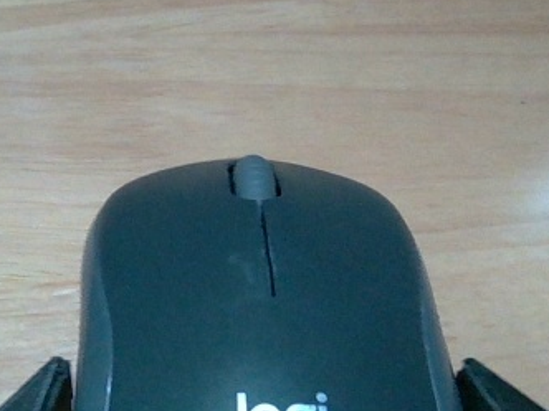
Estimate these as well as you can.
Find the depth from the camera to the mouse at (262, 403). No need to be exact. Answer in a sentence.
The range from the camera to the mouse at (262, 403) is 8 centimetres.
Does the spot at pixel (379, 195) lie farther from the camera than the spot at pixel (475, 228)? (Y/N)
N.
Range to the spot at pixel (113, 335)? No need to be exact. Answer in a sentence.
Seen from the camera, the spot at pixel (113, 335) lies at a depth of 9 centimetres.
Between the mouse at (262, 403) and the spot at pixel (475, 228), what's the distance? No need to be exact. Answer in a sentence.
The mouse at (262, 403) and the spot at pixel (475, 228) are 9 centimetres apart.
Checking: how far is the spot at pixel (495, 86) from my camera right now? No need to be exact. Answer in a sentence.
In this image, the depth of the spot at pixel (495, 86) is roughly 19 centimetres.
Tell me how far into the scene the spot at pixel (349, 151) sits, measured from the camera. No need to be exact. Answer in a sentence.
The distance from the camera to the spot at pixel (349, 151) is 16 centimetres.
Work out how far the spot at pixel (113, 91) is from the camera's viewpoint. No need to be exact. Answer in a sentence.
The z-distance from the camera to the spot at pixel (113, 91) is 17 centimetres.
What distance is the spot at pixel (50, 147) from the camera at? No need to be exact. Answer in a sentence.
The scene depth at the spot at pixel (50, 147) is 15 centimetres.
